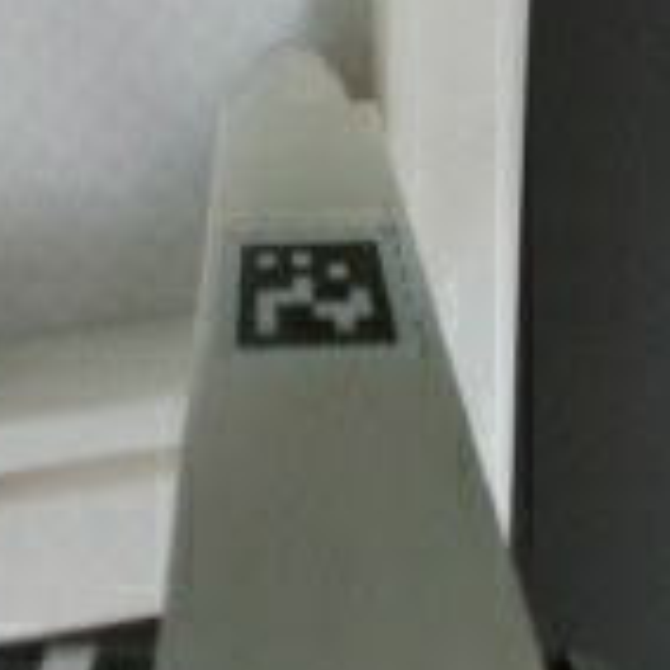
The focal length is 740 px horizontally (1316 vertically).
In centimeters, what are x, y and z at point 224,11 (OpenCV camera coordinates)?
(-2.5, -4.1, 16.6)

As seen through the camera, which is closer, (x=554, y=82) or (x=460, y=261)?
(x=460, y=261)

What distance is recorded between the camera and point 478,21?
14.7 cm

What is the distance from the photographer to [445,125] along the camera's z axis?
15.1 centimetres

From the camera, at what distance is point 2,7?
16.2cm

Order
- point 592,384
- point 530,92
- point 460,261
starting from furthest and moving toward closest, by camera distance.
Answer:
point 592,384
point 530,92
point 460,261

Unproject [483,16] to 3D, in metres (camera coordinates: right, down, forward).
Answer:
(0.029, -0.035, 0.147)

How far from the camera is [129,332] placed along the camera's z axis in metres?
0.177

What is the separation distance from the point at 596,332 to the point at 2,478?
14.6 cm

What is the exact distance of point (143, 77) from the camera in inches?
6.62

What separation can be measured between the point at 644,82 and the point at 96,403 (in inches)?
5.25

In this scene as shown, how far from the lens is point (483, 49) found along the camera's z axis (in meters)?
0.148

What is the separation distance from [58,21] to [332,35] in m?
0.062

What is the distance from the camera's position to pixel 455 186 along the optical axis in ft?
0.506

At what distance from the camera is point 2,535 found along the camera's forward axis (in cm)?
16.5

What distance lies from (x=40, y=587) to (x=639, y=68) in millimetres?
156

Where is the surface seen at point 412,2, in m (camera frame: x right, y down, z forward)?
(0.015, -0.036, 0.144)

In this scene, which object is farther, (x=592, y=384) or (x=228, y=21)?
(x=592, y=384)

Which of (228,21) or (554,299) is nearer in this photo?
(228,21)

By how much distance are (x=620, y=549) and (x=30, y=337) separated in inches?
6.28

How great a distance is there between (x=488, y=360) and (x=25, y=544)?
4.18 inches

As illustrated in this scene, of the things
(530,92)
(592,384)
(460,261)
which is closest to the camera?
(460,261)

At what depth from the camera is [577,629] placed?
21.8 cm
